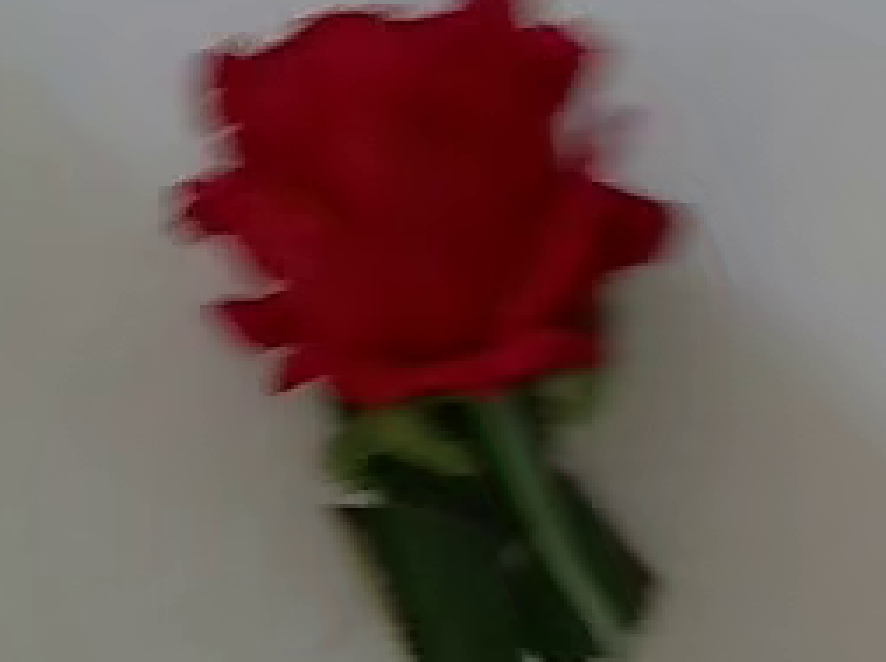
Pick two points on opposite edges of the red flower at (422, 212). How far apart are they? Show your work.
Physical size: about 6.1 cm
Opposite edges: (366, 11), (474, 395)
Size in pixels = sqrt((474 - 366)^2 + (395 - 11)^2) = 399 px
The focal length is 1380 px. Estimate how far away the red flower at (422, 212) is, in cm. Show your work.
Distance from the camera = focal length * physical size / size in pixels = 1380 * 6.1 / 399 = 21.1 cm
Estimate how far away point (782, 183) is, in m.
0.290
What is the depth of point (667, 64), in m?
0.281
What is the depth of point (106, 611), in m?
0.262
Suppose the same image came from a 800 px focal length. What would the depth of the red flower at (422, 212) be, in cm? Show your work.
Distance from the camera = focal length * physical size / size in pixels = 800 * 6.1 / 399 = 12.2 cm
